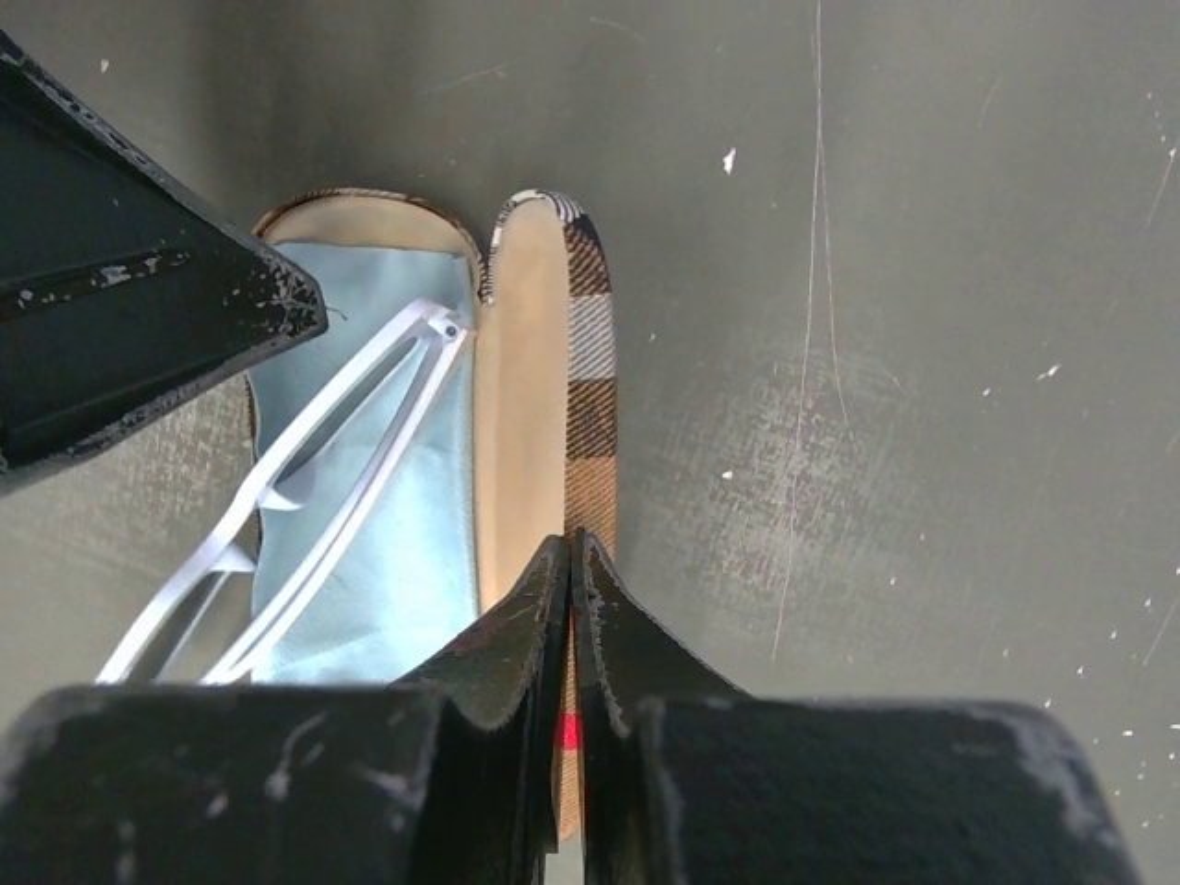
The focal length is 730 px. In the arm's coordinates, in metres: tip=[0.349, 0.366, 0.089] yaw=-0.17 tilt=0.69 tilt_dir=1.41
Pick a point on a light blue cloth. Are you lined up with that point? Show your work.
Light blue cloth: at (399, 598)
Spot straight below the gripper: (576, 474)
Gap right in the image ≈ -0.049 m
Gap up in the image ≈ -0.032 m
Image right, in the arm's axes = (cos(yaw), sin(yaw)) = (cos(-0.17), sin(-0.17)) = (0.986, -0.169)
Image up, in the arm's axes = (-sin(yaw), cos(yaw)) = (0.169, 0.986)
Move = gap right × image right + gap up × image up = -0.049 × (0.986, -0.169) + (-0.032) × (0.169, 0.986) = (-0.054, -0.023) m
Goal = tip + move = (0.349, 0.366) + (-0.054, -0.023) = (0.295, 0.343) m
Distance to move = √((-0.054)² + (-0.023)²) = 0.059 m
Lined up (within 0.02 m)? 0.059 ≥ 0.02, so no
